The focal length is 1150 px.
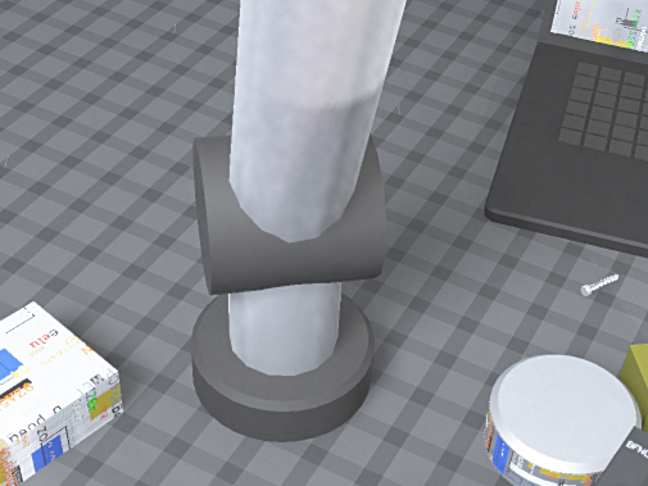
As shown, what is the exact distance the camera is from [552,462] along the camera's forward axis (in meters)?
0.600

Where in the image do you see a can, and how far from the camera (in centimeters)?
(557, 425), 61.7 centimeters

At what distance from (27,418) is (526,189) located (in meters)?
0.379

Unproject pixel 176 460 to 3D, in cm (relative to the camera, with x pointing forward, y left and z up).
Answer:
(63.4, 8.1, -12.0)

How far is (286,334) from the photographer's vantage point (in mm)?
614

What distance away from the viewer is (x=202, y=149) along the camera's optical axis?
1.854ft

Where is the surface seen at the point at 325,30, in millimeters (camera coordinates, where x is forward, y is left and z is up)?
(405, -1, 75)

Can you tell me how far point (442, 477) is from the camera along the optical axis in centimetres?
63.2

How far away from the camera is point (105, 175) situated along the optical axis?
81.3cm

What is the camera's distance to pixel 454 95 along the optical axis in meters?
0.903

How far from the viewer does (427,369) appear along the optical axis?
2.264 feet

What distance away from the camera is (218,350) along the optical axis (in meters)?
0.649
